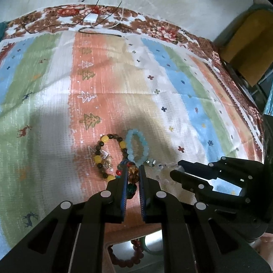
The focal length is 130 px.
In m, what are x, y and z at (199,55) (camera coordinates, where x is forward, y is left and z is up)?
(0.747, -0.475, 0.611)

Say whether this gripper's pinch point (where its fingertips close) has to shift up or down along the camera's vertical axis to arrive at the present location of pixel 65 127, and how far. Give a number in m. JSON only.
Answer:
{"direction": "up", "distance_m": 0.055}

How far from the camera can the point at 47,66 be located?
0.255 metres

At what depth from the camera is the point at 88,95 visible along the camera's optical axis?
0.264 m

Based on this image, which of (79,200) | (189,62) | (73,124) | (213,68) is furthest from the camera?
(213,68)

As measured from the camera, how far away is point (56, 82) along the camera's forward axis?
237 mm

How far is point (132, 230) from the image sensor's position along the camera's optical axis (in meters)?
0.171

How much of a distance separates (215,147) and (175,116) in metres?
0.170

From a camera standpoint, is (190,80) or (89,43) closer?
(89,43)

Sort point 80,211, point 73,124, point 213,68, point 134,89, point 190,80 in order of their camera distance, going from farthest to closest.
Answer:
point 213,68, point 190,80, point 134,89, point 73,124, point 80,211

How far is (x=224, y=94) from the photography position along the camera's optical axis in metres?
0.605

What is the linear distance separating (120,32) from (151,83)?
1.282 feet

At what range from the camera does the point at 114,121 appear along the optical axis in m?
0.259

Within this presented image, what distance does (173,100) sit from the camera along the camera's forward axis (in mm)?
352

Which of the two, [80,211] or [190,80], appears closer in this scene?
[80,211]

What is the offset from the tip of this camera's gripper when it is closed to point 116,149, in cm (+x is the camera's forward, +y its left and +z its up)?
(10.6, 3.3, 1.3)

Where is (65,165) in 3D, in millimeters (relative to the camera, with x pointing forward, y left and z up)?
(188, 117, -48)

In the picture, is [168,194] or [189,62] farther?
[189,62]

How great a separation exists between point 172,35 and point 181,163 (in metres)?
0.907

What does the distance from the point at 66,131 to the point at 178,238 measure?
9.17 inches

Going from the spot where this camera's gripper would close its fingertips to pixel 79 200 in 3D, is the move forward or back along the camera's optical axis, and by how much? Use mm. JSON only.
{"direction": "forward", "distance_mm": 42}

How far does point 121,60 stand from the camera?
1.198 feet

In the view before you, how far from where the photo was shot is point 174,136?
11.88 inches

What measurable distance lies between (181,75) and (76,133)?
43.3 cm

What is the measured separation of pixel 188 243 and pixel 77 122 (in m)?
0.245

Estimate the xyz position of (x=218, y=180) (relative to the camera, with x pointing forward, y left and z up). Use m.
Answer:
(0.286, -0.226, -0.120)

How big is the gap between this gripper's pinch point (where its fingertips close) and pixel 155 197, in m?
0.058
